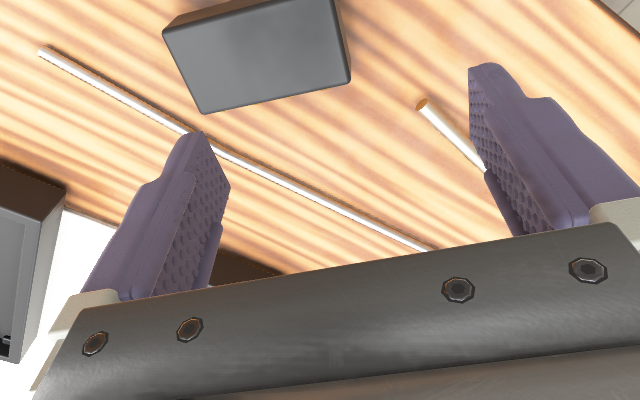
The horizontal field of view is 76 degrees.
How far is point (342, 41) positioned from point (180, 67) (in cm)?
8.7

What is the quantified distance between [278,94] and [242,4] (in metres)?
0.05

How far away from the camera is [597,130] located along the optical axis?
0.26 m

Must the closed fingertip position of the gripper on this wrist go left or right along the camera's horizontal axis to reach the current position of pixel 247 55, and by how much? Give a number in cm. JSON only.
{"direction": "left", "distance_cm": 4.4}

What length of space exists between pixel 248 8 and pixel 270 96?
0.05 meters

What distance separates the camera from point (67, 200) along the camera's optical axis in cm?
32.6

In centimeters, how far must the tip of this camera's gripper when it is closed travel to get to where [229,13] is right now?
9.6

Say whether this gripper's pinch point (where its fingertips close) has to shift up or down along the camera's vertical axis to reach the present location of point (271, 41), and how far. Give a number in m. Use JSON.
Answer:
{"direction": "up", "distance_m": 0.055}

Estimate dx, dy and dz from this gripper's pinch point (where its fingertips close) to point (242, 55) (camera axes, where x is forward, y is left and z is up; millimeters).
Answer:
(60, 46, 50)

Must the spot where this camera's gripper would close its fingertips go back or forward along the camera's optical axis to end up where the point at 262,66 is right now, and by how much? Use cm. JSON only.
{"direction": "forward", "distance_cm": 6.3}

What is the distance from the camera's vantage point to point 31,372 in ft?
1.70

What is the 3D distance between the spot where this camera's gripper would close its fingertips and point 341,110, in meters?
0.11

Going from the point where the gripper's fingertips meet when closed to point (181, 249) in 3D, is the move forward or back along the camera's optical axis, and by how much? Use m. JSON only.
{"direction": "back", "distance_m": 0.032}

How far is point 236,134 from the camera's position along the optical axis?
0.904 ft

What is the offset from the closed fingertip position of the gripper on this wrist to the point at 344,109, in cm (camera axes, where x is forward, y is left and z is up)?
(10.7, -0.9, 3.3)

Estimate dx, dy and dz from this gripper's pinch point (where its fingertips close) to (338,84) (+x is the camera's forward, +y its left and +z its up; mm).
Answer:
(67, -4, 37)

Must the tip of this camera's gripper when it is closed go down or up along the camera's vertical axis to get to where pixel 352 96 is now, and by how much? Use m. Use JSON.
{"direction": "up", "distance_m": 0.039}

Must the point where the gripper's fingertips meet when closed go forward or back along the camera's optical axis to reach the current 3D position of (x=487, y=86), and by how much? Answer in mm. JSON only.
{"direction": "back", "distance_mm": 29}

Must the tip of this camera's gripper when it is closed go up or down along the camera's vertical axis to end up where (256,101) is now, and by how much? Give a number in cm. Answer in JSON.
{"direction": "up", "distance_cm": 3.0}

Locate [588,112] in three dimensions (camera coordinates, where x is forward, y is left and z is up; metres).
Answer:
(0.250, -0.165, 0.054)
